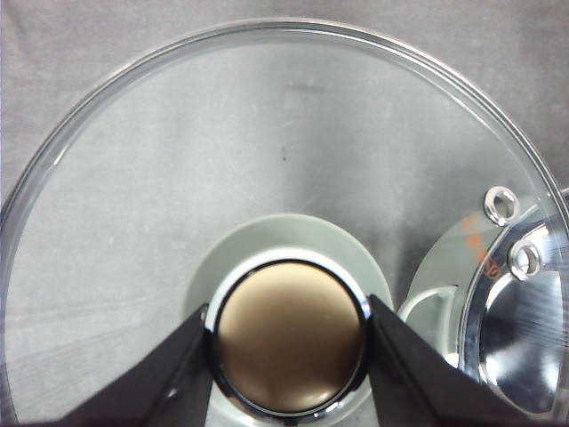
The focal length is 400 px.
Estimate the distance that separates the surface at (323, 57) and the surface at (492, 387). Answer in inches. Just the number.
13.8
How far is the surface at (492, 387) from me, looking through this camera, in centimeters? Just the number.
29.6
